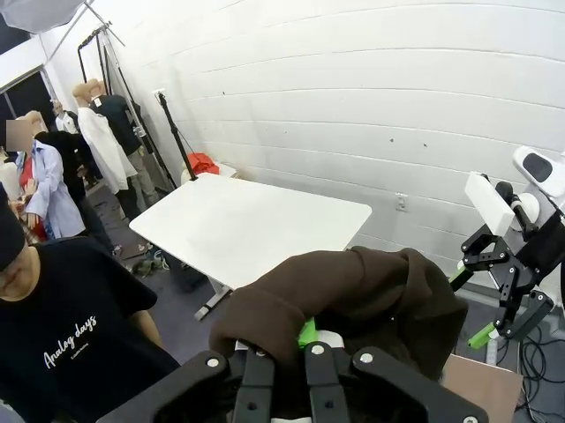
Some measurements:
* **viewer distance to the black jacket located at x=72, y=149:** 215.0 centimeters.
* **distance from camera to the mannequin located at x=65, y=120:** 422.7 centimeters.
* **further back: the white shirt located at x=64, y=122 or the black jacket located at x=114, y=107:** The white shirt.
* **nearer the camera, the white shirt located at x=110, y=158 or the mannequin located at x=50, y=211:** The mannequin.
